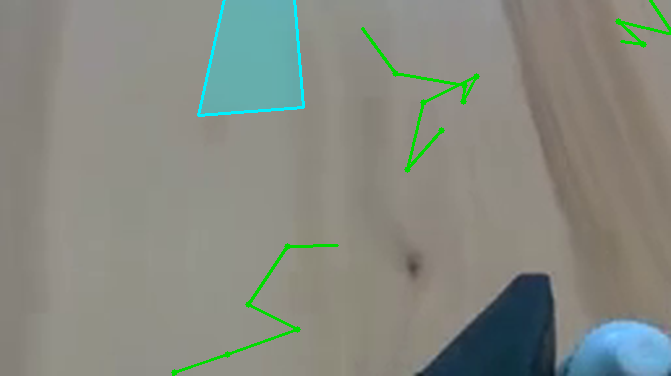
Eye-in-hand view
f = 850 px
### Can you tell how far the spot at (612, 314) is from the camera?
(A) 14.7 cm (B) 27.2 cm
A

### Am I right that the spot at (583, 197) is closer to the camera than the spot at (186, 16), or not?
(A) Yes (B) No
A

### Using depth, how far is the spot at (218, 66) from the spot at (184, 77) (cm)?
0.7 cm

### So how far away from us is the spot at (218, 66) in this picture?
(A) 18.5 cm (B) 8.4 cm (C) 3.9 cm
A

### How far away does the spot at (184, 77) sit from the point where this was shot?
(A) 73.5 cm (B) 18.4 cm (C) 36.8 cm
B

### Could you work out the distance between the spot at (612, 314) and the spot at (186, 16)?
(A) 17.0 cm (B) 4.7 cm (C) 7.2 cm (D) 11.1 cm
D

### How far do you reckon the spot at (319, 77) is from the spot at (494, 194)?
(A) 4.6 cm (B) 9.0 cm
A

